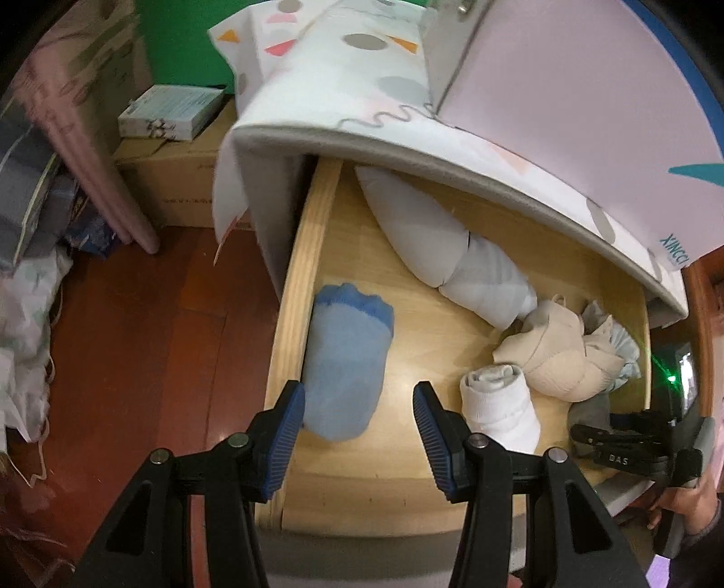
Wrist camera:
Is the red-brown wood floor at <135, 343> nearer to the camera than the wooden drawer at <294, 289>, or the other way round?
the wooden drawer
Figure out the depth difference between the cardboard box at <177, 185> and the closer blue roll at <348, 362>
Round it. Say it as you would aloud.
twenty-two centimetres
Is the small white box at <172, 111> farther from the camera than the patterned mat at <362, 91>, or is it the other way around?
the small white box
